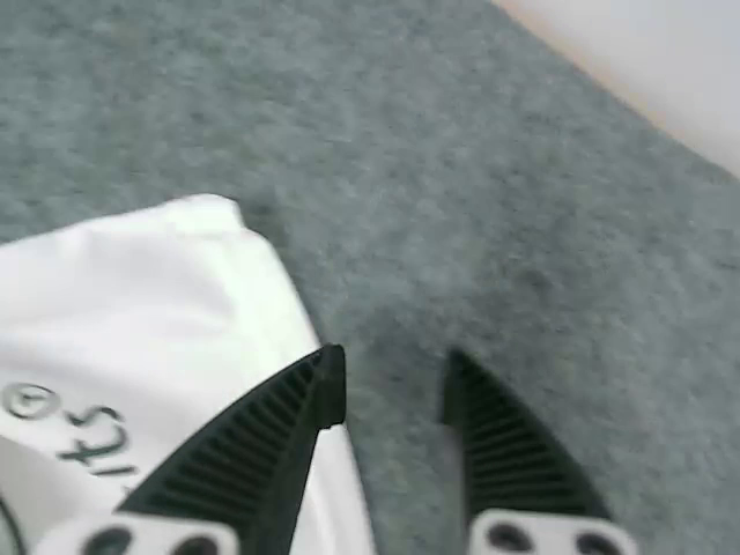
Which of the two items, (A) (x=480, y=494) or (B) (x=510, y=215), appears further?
(B) (x=510, y=215)

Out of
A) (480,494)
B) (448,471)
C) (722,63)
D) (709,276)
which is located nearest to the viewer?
(480,494)

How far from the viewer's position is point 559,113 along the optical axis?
22.2 cm

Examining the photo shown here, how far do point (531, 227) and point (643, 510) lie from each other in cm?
11.9

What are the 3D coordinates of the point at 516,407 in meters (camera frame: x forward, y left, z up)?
(0.106, -0.027, -0.026)

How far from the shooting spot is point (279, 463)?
94 millimetres

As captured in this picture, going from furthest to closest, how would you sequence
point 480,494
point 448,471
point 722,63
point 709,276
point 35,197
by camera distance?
point 709,276 > point 722,63 > point 448,471 > point 35,197 > point 480,494

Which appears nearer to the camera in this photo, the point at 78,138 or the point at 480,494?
the point at 480,494

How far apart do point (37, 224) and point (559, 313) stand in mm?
185

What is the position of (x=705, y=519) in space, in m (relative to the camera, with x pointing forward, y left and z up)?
(0.212, -0.132, -0.099)

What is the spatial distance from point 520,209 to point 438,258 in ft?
0.138

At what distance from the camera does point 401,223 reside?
19.5 cm

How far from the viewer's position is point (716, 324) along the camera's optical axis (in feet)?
0.749

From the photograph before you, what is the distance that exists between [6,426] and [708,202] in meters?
0.276

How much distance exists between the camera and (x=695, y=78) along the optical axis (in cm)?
21.7

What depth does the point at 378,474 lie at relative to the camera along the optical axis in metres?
0.179

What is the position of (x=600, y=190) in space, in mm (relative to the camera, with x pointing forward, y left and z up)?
(222, -93, 37)

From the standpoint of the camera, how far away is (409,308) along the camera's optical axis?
0.626 feet

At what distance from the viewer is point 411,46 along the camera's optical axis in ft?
0.679

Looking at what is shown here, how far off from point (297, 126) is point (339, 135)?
1.5 cm

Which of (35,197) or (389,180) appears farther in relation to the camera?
(389,180)

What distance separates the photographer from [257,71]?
0.616 ft

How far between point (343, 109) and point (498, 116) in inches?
2.55
